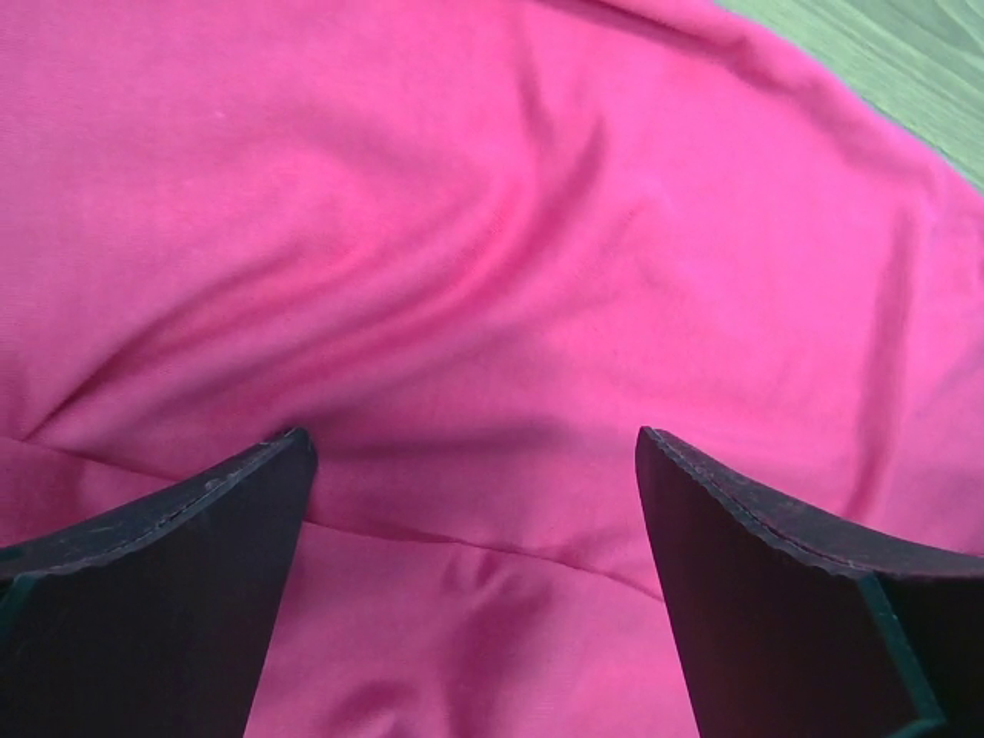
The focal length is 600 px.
1. What forward distance along the gripper's axis separates the fingertips from the pink cloth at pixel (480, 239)?
0.052 m
